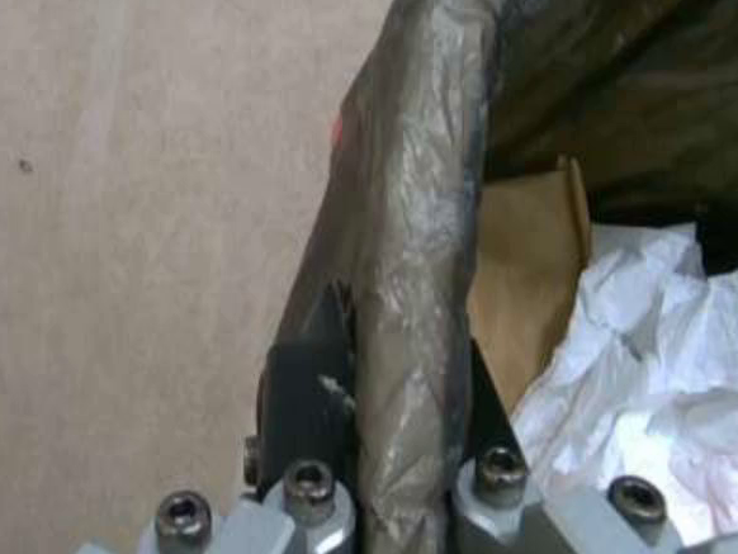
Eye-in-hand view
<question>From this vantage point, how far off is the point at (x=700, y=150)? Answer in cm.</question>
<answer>I'd estimate 24.4 cm.</answer>
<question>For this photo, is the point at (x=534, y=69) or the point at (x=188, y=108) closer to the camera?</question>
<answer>The point at (x=534, y=69) is closer to the camera.</answer>
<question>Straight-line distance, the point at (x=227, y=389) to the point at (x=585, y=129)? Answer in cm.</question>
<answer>Around 38.6 cm.</answer>
